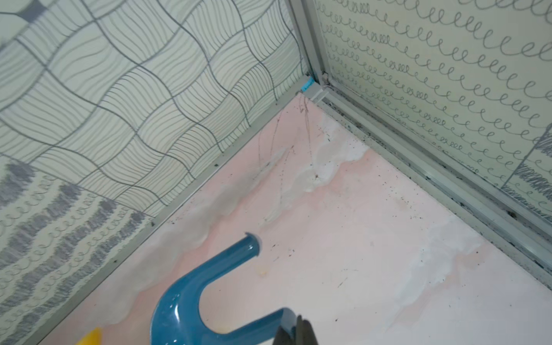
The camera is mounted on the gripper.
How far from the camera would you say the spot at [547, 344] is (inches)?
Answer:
8.3 inches
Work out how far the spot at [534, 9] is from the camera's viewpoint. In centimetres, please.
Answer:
17.4 centimetres
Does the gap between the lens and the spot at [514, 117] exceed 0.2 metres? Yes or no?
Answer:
yes
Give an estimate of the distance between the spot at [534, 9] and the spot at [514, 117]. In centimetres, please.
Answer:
9.7 centimetres
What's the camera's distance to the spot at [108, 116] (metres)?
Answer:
0.352 metres
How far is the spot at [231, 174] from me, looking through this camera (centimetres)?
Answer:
44.3 centimetres
